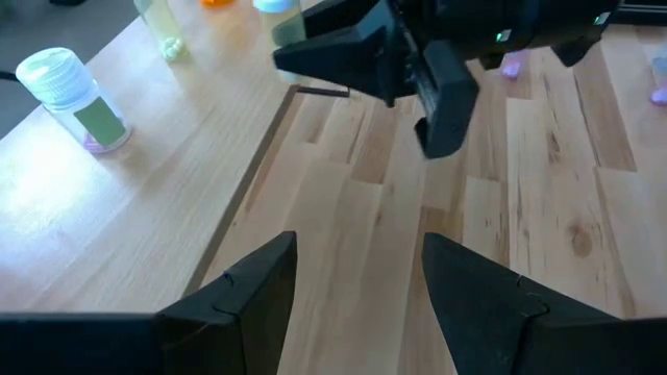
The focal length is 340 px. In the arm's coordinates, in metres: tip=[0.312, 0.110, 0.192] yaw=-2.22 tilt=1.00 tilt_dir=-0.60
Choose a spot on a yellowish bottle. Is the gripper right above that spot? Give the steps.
Yellowish bottle: pixel (163, 25)
Where the gripper would land: (371, 368)
Offset right in the picture ≈ -0.154 m
Offset up in the picture ≈ 0.223 m
Picture right, in the arm's axes = (cos(yaw), sin(yaw)) = (cos(-2.22), sin(-2.22)) = (-0.605, -0.797)
Picture up, in the arm's axes = (-sin(yaw), cos(yaw)) = (0.797, -0.605)
Move = offset right · picture right + offset up · picture up = -0.154 · (-0.605, -0.797) + 0.223 · (0.797, -0.605) = (0.271, -0.012) m
Target = tip + move = (0.312, 0.110) + (0.271, -0.012) = (0.583, 0.098) m
Distance to move = √(0.271² + (-0.012)²) = 0.271 m
Lined up (within 0.02 m)? 0.271 ≥ 0.02, so no
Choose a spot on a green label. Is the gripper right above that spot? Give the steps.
Green label: pixel (96, 116)
Where the gripper would land: (371, 368)
Offset right in the picture ≈ -0.163 m
Offset up in the picture ≈ 0.112 m
Picture right, in the arm's axes = (cos(yaw), sin(yaw)) = (cos(-2.22), sin(-2.22)) = (-0.605, -0.797)
Picture up, in the arm's axes = (-sin(yaw), cos(yaw)) = (0.797, -0.605)
Move = offset right · picture right + offset up · picture up = -0.163 · (-0.605, -0.797) + 0.112 · (0.797, -0.605) = (0.188, 0.062) m
Target = tip + move = (0.312, 0.110) + (0.188, 0.062) = (0.500, 0.172) m
Distance to move = √(0.188² + 0.062²) = 0.198 m
Lined up (within 0.02 m)? 0.198 ≥ 0.02, so no
